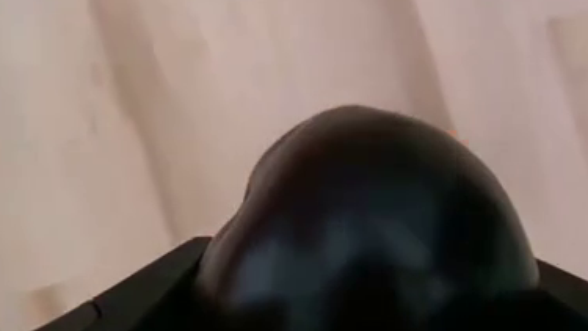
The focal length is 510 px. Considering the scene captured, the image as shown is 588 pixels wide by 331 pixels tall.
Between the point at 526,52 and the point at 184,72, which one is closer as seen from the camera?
the point at 526,52

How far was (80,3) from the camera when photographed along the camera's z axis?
0.244m

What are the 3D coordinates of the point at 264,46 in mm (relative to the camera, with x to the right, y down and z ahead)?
(-13, -53, 229)

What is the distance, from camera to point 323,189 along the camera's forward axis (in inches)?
2.97

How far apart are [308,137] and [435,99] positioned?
0.146 meters

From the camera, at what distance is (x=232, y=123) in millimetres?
234

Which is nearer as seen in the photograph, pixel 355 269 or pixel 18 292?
pixel 355 269

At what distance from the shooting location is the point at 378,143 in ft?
0.258

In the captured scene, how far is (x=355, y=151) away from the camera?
0.078 m

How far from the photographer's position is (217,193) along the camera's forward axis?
237mm

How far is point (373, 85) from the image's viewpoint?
0.725 feet

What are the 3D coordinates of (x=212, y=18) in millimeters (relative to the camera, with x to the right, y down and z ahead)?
(-37, -67, 233)

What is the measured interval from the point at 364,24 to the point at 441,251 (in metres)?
0.167

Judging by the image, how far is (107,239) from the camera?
0.249 m

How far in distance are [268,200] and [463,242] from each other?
3.0 cm

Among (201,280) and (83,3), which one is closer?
(201,280)

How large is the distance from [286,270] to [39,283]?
9.03 inches
